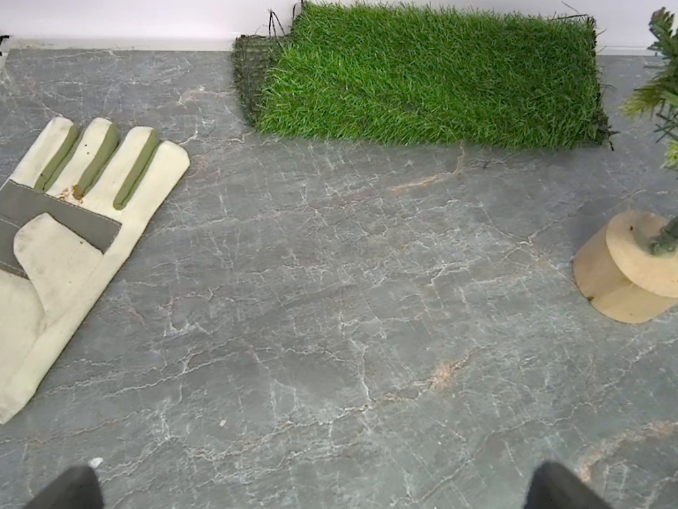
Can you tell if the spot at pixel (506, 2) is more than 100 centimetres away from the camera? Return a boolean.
False
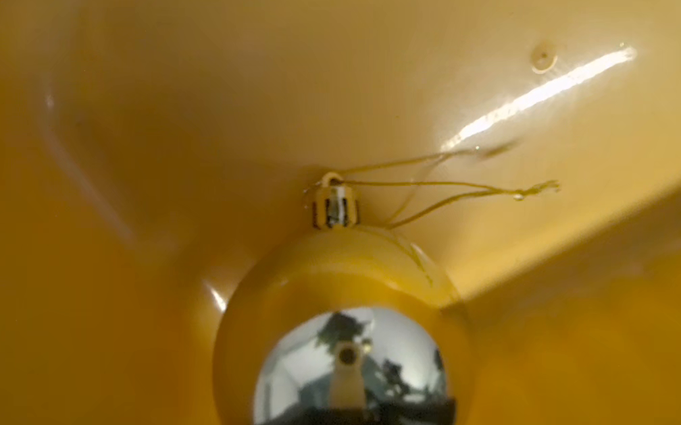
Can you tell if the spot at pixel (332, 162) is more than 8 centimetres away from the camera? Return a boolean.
True
